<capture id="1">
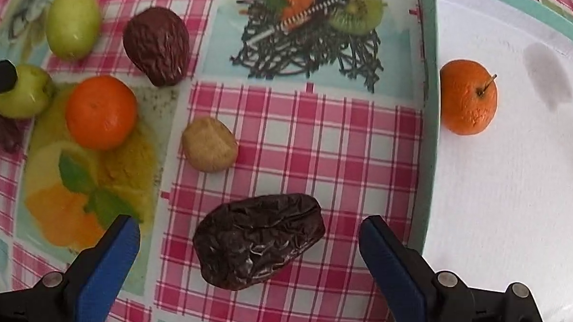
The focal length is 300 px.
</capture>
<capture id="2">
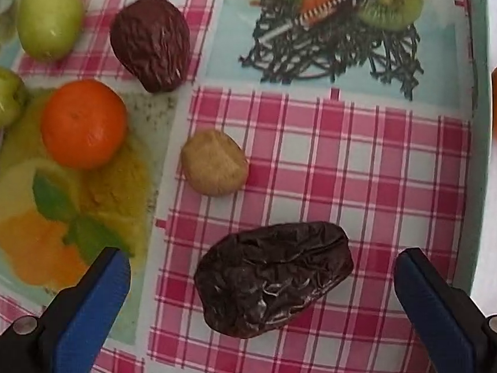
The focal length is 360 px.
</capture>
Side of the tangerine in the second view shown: left.
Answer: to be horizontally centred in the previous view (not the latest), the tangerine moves right.
